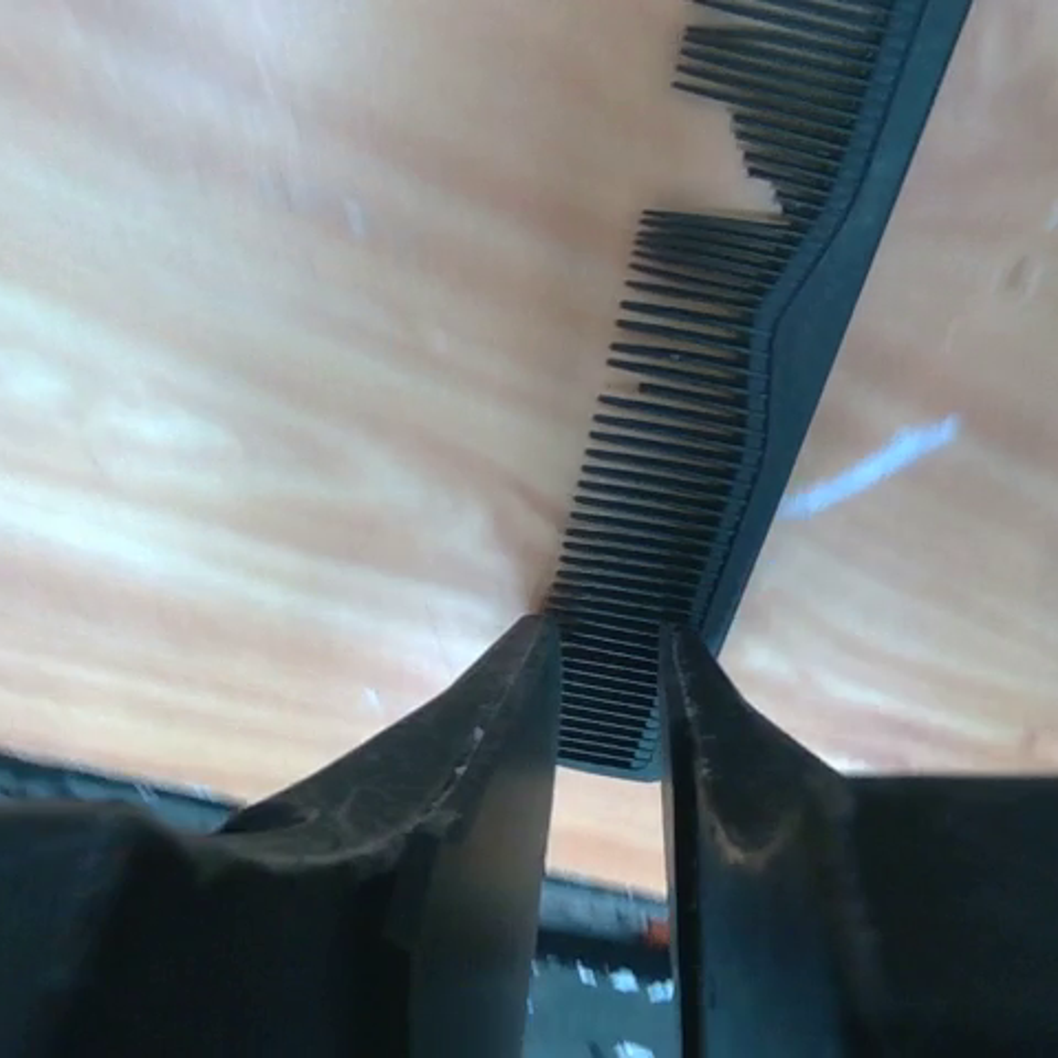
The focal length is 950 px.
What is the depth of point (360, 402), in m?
0.124
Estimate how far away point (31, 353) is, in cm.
11.7
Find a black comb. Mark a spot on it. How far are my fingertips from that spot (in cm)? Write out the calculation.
Where the fingertips would meet: pixel (605, 638), depth: about 14.9 cm
Black comb: pixel (825, 67), depth: about 10.0 cm
Forward = object depth - fingertip depth = 10.0 - 14.9 = -4.9 cm
Right of the fingertips: about 2.5 cm
Down from the fingertips: about -6.7 cm
Total distance = sqrt(forward^2 + right^2 + down^2) = sqrt((-4.9)^2 + 2.5^2 + (-6.7)^2) = 8.7 cm
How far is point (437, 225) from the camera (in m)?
0.109
